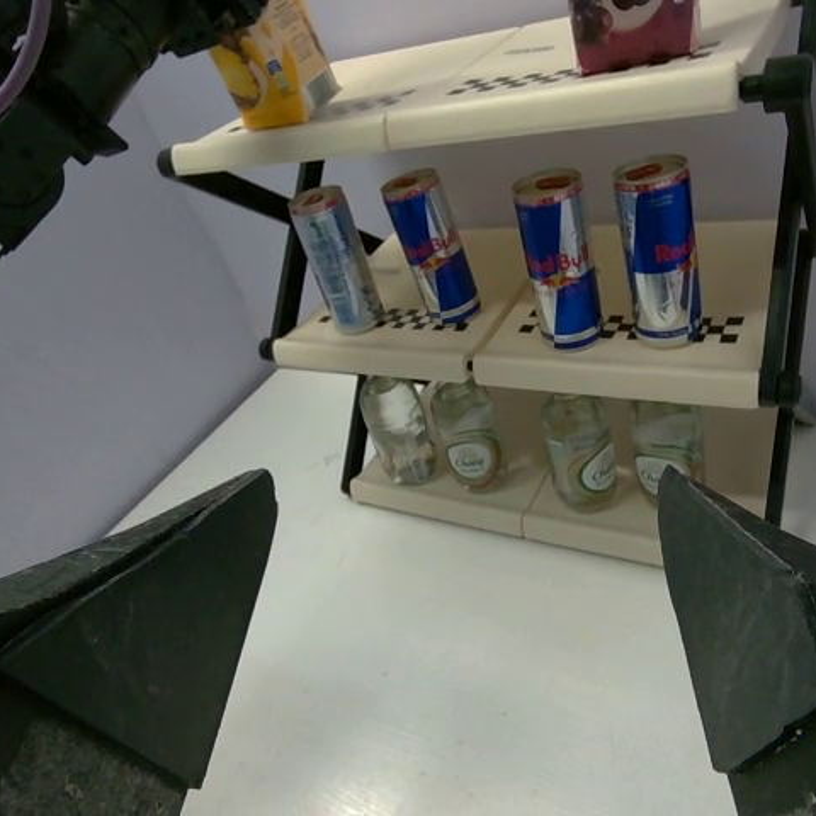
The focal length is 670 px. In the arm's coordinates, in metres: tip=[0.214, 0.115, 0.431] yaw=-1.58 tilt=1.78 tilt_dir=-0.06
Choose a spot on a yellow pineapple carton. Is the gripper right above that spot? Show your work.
Yellow pineapple carton: pixel (274, 63)
Spot straight below the gripper: below the image
Error right in the image: about -0.143 m
Error up in the image: about 0.413 m
Image right, in the arm's axes = (cos(yaw), sin(yaw)) = (cos(-1.58), sin(-1.58)) = (-0.009, -1.000)
Image up, in the arm's axes = (-sin(yaw), cos(yaw)) = (1.000, -0.009)
Move = error right * image right + error up * image up = -0.143 * (-0.009, -1.000) + 0.413 * (1.000, -0.009) = (0.414, 0.139) m
New position = tip + move = (0.214, 0.115) + (0.414, 0.139) = (0.628, 0.254) m
Distance to move = sqrt(0.414^2 + 0.139^2) = 0.437 m
Lined up (within 0.02 m)? 0.437 >= 0.02, so no
